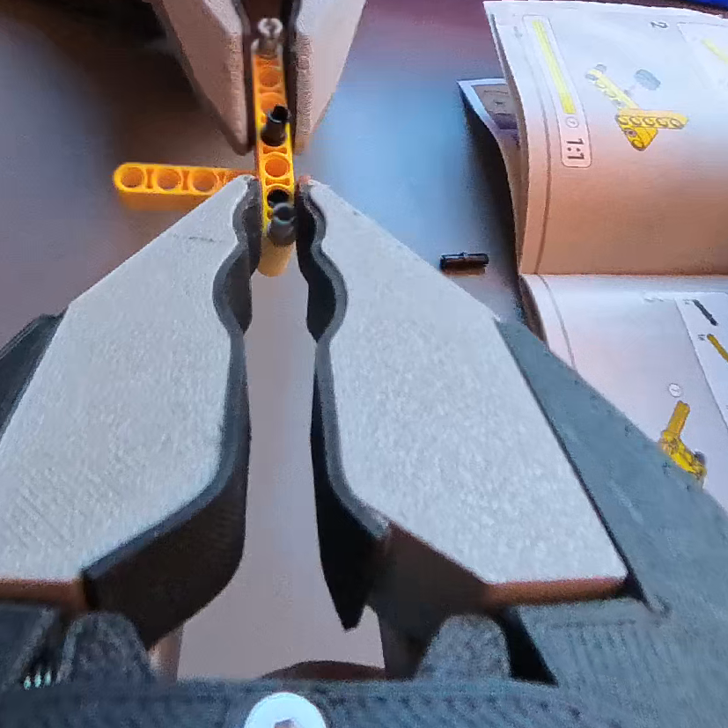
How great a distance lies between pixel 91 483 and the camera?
0.073 meters

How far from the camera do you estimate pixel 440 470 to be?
79mm

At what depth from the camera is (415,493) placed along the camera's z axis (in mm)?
77

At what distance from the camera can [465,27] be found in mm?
338
